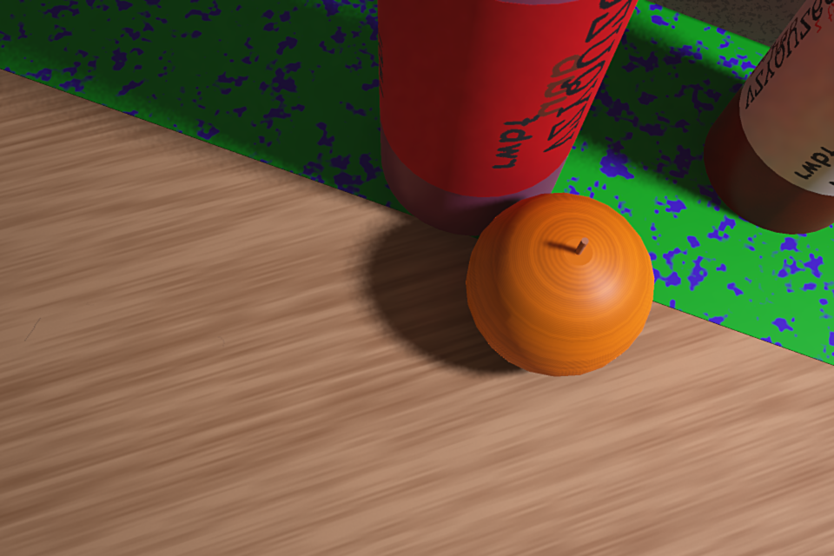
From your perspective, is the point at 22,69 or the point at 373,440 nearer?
the point at 373,440

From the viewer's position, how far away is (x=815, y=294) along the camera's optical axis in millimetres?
339

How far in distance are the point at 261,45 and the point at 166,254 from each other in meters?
0.122

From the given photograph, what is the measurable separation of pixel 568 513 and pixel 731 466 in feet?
0.243

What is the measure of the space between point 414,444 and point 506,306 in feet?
0.258

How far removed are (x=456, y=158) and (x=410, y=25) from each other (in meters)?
0.064

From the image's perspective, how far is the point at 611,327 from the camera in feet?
0.882

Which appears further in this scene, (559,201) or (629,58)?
(629,58)

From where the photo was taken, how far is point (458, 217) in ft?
1.072

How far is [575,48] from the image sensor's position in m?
0.221

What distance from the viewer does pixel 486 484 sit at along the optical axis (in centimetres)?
30.5

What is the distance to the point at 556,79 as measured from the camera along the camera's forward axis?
234mm

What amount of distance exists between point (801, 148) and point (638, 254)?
0.283ft

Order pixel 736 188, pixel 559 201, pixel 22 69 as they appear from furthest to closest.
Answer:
pixel 22 69
pixel 736 188
pixel 559 201

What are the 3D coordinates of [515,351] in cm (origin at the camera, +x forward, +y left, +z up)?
(28.1, -3.8, -2.8)

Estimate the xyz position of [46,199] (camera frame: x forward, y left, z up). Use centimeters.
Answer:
(34.4, 17.5, 3.7)

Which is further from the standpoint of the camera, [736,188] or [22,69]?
[22,69]

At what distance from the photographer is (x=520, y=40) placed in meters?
0.212

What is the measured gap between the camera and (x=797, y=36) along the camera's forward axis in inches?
11.01

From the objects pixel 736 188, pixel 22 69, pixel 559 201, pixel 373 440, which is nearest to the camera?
pixel 559 201

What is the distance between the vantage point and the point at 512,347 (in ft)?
0.918

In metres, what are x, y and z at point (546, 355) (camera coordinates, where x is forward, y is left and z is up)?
(0.275, -0.049, -0.029)
